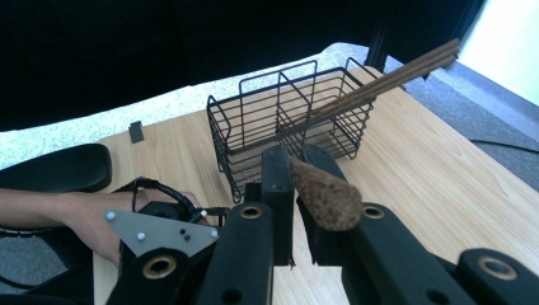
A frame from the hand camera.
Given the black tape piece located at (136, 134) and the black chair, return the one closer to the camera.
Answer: black chair
